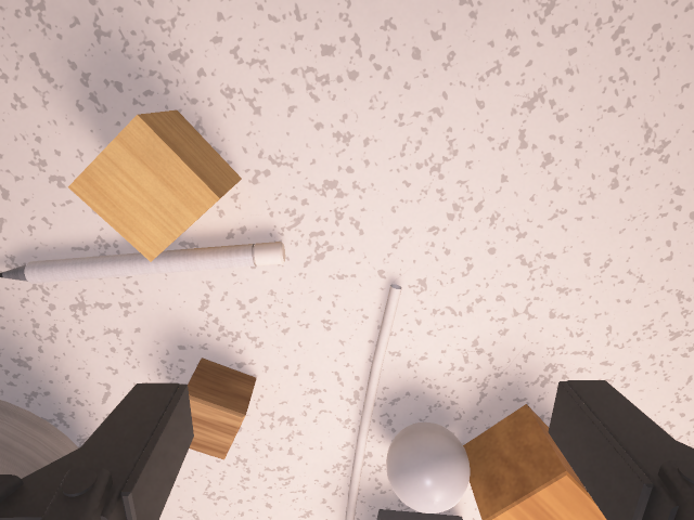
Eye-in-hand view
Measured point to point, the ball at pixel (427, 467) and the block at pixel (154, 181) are 0.174 m apart.
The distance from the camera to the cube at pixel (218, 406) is 0.198 m.
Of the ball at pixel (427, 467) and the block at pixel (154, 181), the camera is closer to the block.
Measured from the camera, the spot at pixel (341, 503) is 0.262 m away.
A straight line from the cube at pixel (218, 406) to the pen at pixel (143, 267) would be 0.072 m long.
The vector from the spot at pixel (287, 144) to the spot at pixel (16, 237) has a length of 0.133 m.
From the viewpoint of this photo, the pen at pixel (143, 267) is 0.192 m away.
